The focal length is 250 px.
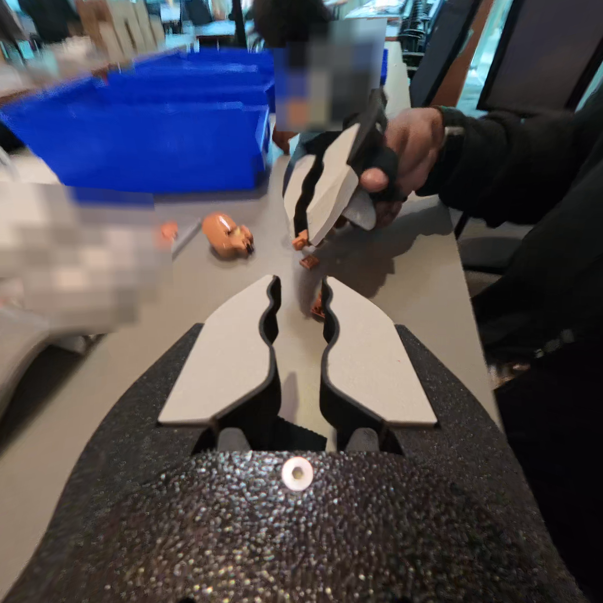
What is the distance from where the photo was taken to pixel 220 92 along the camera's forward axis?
1.415ft

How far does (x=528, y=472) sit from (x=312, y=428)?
141mm

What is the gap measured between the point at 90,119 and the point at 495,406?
47.7 cm

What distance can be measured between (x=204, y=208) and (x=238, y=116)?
0.116 meters

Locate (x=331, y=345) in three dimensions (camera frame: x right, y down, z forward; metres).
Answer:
(0.010, 0.015, 0.085)

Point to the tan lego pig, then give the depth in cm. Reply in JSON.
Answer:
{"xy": [226, 236], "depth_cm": 26.2}

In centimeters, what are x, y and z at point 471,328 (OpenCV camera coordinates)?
(14.1, 2.3, 20.9)

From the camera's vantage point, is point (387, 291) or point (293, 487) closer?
point (293, 487)

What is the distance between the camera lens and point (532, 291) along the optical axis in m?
0.196

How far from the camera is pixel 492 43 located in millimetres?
3217

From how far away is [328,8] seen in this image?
0.575ft

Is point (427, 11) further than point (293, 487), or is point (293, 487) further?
point (427, 11)

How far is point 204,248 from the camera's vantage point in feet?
0.948

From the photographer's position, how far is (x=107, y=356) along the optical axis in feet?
0.674

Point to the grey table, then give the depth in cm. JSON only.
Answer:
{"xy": [408, 293], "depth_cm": 23.7}

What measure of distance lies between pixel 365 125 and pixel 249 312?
159mm

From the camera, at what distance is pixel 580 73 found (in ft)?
1.793

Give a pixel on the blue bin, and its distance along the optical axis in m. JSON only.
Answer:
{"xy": [147, 130], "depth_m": 0.301}

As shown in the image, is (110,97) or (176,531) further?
(110,97)

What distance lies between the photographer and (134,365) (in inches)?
7.84
